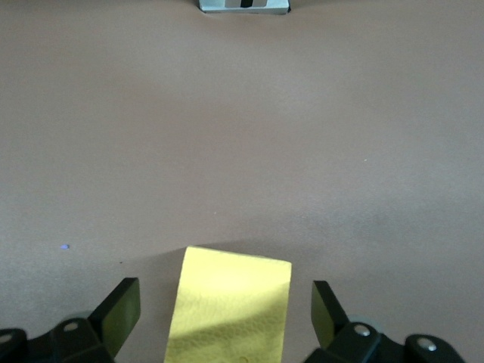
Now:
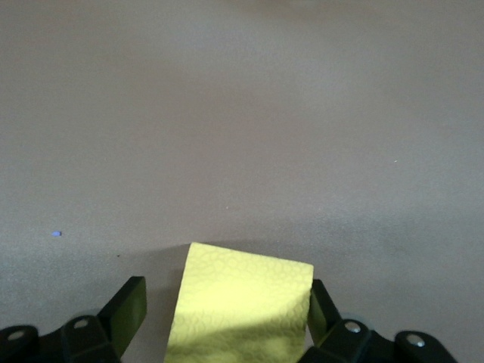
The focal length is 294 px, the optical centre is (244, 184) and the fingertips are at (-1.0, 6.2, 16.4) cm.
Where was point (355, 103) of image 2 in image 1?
[326, 110]
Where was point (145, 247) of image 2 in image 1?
[144, 253]
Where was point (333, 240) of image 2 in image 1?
[311, 236]
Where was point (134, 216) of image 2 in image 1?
[132, 226]
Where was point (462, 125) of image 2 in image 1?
[424, 122]
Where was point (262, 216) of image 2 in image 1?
[246, 218]
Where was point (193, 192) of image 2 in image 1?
[184, 201]
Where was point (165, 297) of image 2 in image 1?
[165, 297]
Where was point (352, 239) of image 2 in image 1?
[329, 233]
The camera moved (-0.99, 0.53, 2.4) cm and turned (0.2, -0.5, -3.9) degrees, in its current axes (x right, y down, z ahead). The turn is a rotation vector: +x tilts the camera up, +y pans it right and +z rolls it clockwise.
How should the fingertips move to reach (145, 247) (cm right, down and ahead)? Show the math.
Match in image 1: (144, 253)
Lens distortion: small
Without the rotation = (144, 253) rotated by (-0.2, 0.5, 3.9) degrees = (142, 247)
Shift in x = 142 − 145 = -3 px, too small to triangulate
Depth by eye ≈ 18.7 cm
Right of the camera = (x − centre x) × depth ÷ focal length = (145 − 244) × 18.7 ÷ 294 = -6.3 cm
Down from the camera = (y − centre y) × depth ÷ focal length = (247 − 184) × 18.7 ÷ 294 = 4.0 cm
From the fingertips = (right, down, depth) − fingertips = (-6.3, 4.0, 18.7) − (-1.0, 6.2, 16.4) = (-5.3, -2.2, 2.3) cm
Would the fingertips close on that exact spot? no
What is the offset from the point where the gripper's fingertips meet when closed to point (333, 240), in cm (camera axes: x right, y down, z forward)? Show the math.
Match in image 1: (311, 236)
Lens distortion: small
Without the rotation = (311, 236) rotated by (-0.2, 0.5, 3.9) degrees = (310, 242)
Shift in x = 310 − 333 = -23 px
Pixels from centre = 310 − 244 = 66 px
Depth = (focal length × move right − pixels from centre × move ahead) ÷ shift = (294 × (-0.99) − 66 × 2.4) ÷ (-23) = (-291.06 − 158.4) ÷ (-23) = -449.46 ÷ (-23) = 19.5 cm
Right of the camera = (x − centre x) × depth ÷ focal length = (333 − 244) × 19.5 ÷ 294 = 5.9 cm
Down from the camera = (y − centre y) × depth ÷ focal length = (240 − 184) × 19.5 ÷ 294 = 3.7 cm
From the fingertips = (right, down, depth) − fingertips = (5.9, 3.7, 19.5) − (-1.0, 6.2, 16.4) = (6.9, -2.5, 3.1) cm
Would the fingertips close on that exact spot? no
